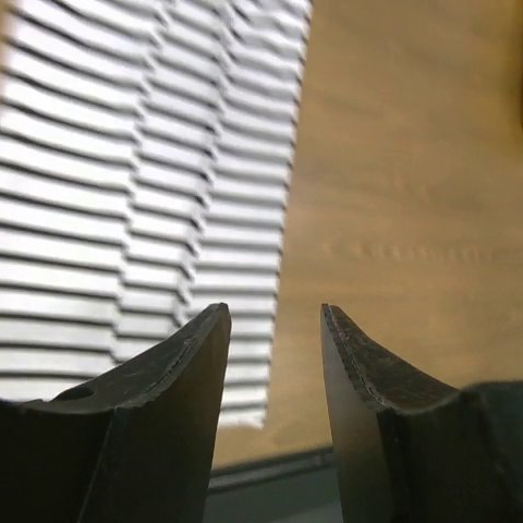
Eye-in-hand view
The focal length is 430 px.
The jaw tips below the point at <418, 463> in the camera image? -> No.
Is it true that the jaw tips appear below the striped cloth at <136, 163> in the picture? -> Yes.
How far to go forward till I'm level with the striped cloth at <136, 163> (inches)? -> 6.7 in.
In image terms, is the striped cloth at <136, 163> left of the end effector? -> Yes.
